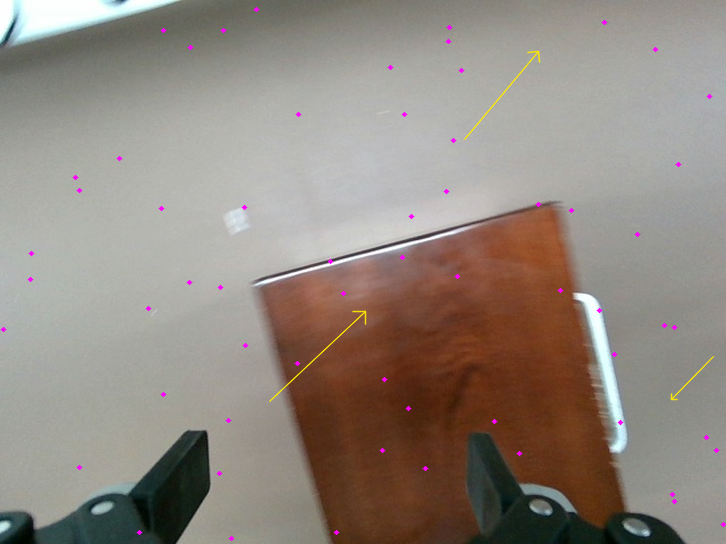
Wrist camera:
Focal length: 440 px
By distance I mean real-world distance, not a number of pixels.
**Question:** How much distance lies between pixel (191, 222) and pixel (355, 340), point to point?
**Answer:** 32.2 cm

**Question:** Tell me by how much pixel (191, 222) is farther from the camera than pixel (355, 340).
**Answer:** 20.3 cm

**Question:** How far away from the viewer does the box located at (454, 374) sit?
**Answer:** 36.4 cm

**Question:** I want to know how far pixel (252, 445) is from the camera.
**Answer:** 59.0 cm

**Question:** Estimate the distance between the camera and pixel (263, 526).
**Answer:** 59.8 cm

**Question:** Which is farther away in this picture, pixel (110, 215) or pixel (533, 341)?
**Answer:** Pixel (110, 215)

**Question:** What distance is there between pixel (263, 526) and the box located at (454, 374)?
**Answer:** 41.1 cm

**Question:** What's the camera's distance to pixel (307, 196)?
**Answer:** 56.2 cm

